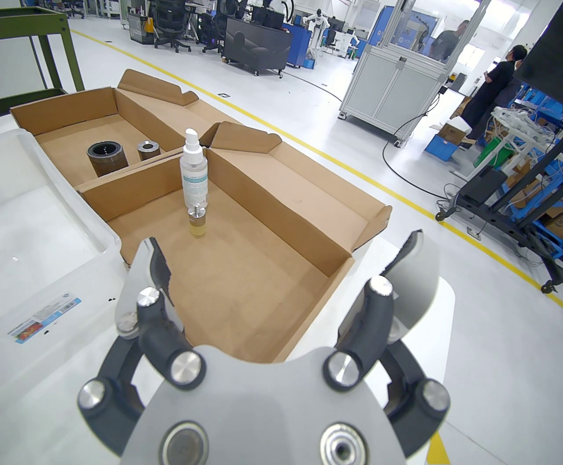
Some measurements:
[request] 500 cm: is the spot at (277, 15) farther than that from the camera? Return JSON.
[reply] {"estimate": false}
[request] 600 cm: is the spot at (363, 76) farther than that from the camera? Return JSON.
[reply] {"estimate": false}
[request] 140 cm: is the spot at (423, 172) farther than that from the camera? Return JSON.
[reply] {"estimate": true}
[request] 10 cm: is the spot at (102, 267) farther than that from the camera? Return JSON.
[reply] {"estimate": true}
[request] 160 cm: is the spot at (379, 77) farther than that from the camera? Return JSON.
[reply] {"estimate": true}
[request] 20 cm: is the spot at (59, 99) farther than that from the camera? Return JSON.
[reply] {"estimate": true}
